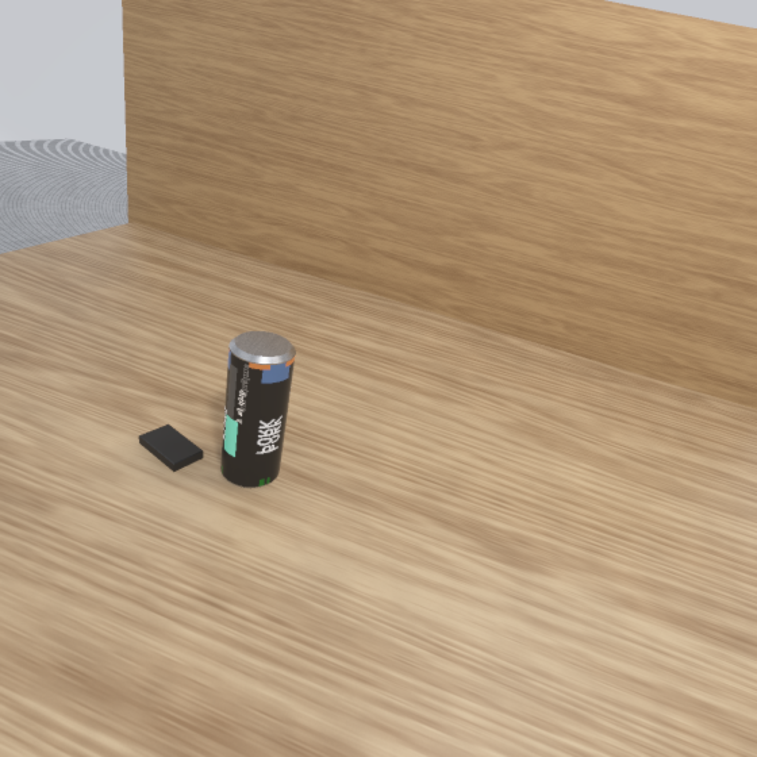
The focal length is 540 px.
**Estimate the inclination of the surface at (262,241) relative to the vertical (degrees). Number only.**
0

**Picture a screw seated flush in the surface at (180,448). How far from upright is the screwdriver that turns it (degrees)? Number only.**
0

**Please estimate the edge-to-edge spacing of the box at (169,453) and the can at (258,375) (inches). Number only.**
0.8

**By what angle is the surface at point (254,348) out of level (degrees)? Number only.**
1

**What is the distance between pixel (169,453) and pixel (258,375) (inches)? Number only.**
5.3

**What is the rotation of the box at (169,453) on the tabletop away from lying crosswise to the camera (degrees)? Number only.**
37

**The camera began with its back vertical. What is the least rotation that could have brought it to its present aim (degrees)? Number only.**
29

